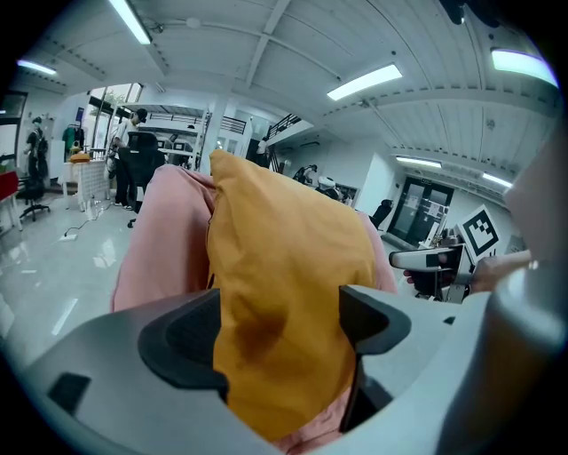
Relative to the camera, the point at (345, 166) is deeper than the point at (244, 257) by 3326 mm.
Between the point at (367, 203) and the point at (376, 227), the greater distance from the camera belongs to the point at (367, 203).
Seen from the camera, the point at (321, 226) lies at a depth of 191 mm.
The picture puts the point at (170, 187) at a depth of 168 mm.
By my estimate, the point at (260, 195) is 152 mm from the camera.
